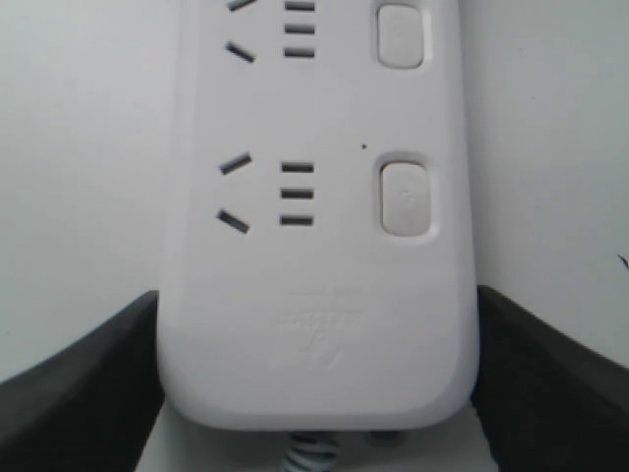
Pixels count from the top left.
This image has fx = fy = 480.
the spot at pixel x=288, y=66 camera distance = 0.116m.
the spot at pixel x=255, y=323 range from camera = 0.103m.
farther of the spot at pixel x=147, y=68 and the spot at pixel x=321, y=395 = The spot at pixel x=147, y=68.
depth at the spot at pixel x=470, y=377 = 0.104m.
estimated depth of the spot at pixel x=384, y=175 = 0.112m.
the spot at pixel x=110, y=380 depth value = 0.087m.
